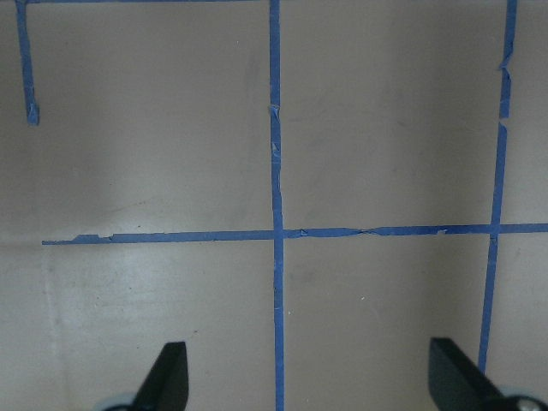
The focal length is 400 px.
What's the length of the vector from the surface at [309, 306] to the surface at [205, 31], in centimeters?
30.8 cm
Tell me the distance between the surface at [373, 360] and the surface at [398, 185]. I need it in centimeters.
20.6 cm
Estimate how far from the lens the surface at [373, 360] is. I need it in centimeters.
45.8 cm
Camera-to-surface at [398, 185] range, in centimeters?
42.1 cm
What's the camera's distance to the surface at [259, 53], in centimeters?
39.1 cm
